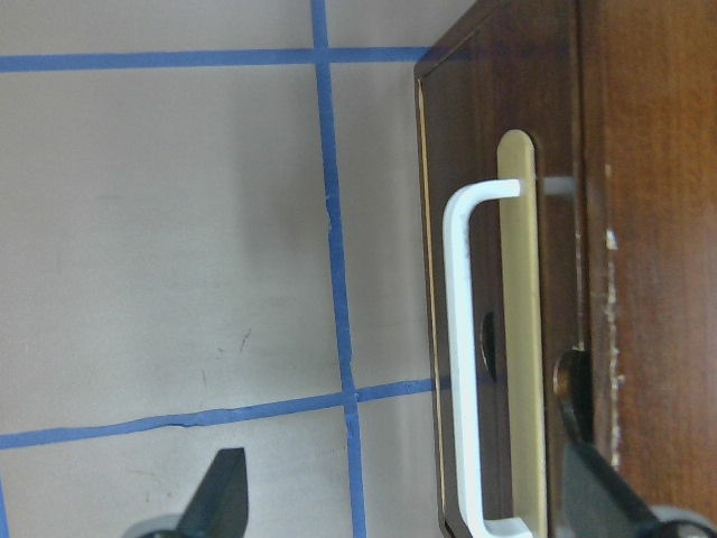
<question>How far does the camera sit from the drawer seen at (509, 279)?</question>
<answer>9.6 inches</answer>
<question>How far does the camera sit from the surface at (171, 478)?</question>
<answer>14.1 inches</answer>
<question>How far does the camera sit from the surface at (184, 229)?</question>
<answer>13.7 inches</answer>
<question>How far does the camera sit from the surface at (592, 261)?</question>
<answer>7.7 inches</answer>
<question>How far does the camera sit from the surface at (357, 71)?</question>
<answer>14.3 inches</answer>
<question>How far does the camera sit from the surface at (388, 253)?</question>
<answer>14.9 inches</answer>
